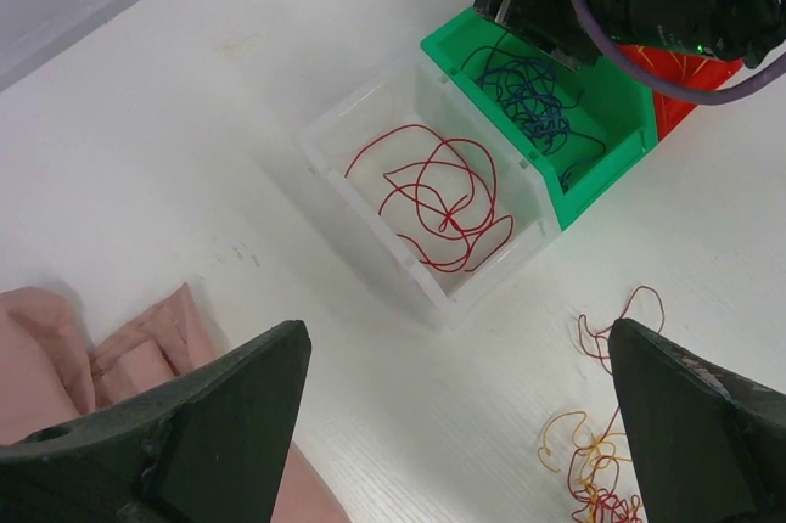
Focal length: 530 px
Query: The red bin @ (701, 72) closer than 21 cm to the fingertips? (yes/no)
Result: no
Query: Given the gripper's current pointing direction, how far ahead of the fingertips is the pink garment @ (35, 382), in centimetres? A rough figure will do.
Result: 8
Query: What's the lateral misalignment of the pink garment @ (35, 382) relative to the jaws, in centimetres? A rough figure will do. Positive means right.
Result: -28
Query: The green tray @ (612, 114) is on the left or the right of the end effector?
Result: right
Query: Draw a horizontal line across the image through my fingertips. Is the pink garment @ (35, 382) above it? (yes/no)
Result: no
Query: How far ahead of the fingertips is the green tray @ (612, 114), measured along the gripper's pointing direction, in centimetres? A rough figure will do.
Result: 31
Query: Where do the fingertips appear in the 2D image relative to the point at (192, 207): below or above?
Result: below
